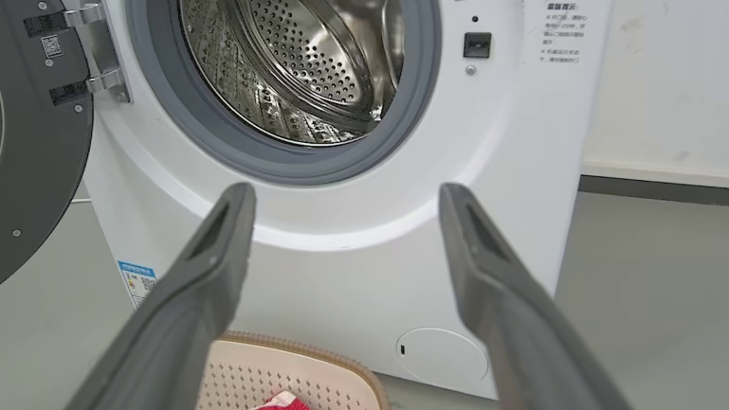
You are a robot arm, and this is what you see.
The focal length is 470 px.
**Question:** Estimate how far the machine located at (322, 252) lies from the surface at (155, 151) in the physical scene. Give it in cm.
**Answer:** Roughly 24.7 cm

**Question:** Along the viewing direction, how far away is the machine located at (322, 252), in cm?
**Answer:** Roughly 56.4 cm

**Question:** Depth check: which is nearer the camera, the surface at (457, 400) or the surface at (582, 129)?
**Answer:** The surface at (582, 129)

